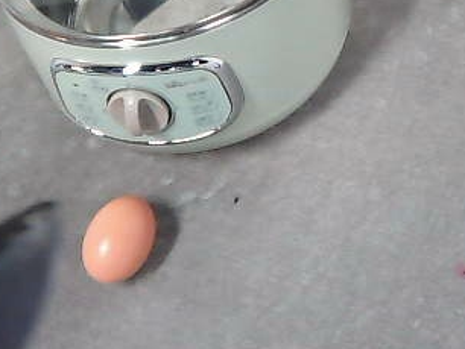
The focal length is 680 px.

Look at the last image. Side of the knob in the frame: left.
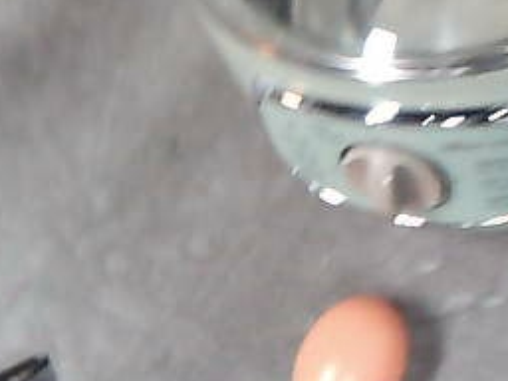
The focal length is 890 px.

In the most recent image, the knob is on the right.
